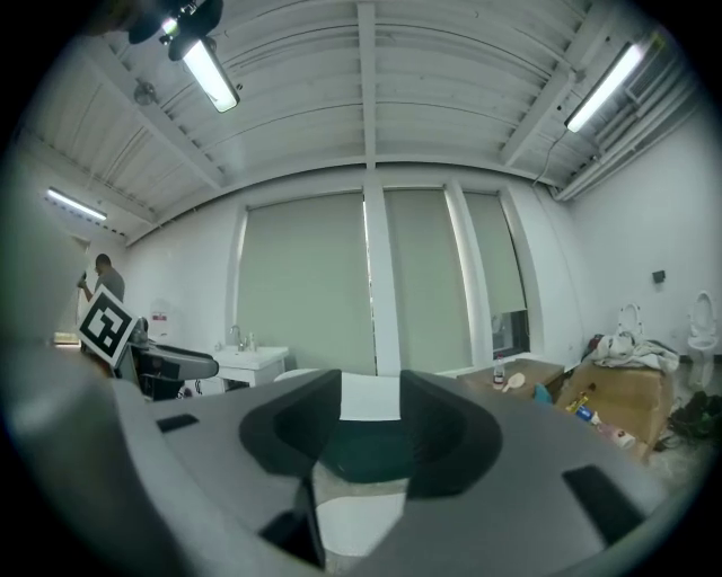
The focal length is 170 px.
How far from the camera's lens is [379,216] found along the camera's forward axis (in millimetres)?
1671

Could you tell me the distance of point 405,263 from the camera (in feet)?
5.63

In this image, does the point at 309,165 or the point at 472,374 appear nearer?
the point at 472,374

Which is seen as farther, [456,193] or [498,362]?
[456,193]

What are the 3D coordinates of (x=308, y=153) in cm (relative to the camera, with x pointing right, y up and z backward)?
(-63.1, 153.6, -159.8)

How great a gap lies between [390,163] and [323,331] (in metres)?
2.02

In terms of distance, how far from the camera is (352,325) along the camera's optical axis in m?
1.62

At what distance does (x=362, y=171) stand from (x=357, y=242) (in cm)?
85.2

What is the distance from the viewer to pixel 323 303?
1673 mm

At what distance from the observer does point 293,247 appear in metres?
1.79

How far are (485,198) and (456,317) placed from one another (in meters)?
1.61

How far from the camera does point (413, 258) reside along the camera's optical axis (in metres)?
1.72

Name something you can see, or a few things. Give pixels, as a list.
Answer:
- bath mat (360,524)

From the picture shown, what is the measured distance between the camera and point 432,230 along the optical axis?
1.76 meters

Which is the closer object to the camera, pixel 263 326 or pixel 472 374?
pixel 472 374

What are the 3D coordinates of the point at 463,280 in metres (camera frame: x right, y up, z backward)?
(1.053, 0.084, -1.656)

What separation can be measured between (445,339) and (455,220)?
131.0cm

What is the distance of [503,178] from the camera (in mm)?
1618
